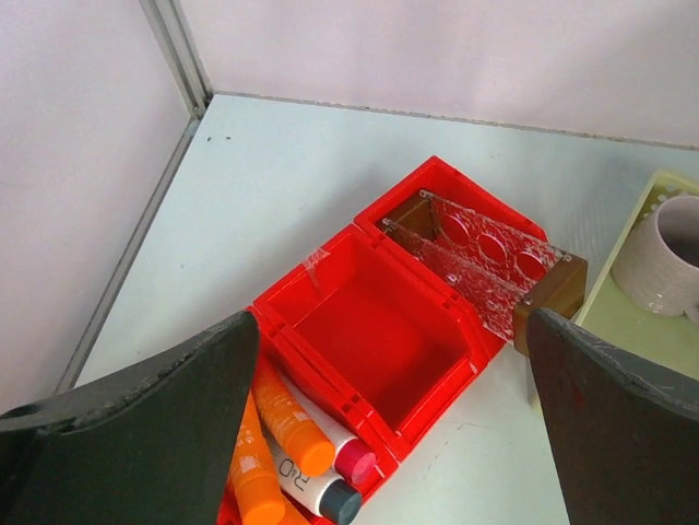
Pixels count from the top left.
So how far away from us is pixel (x=149, y=394) in this picture in centimetres?

9.0 centimeters

I'd like to know how much farther pixel (x=241, y=78) is than pixel (x=484, y=348) from where the camera is. (in centimetres)

24.7 centimeters

From pixel (x=685, y=267), how far is pixel (x=241, y=78) in centimetres?

58.5 centimeters

From where the camera stands, is pixel (x=191, y=361) or pixel (x=450, y=172) closer?

pixel (x=191, y=361)

Is pixel (x=222, y=290) in front of pixel (x=685, y=267), as seen from the camera?

no

What's the straight distance from pixel (x=484, y=348) over to pixel (x=149, y=394) in centimetres?

36.7 centimeters

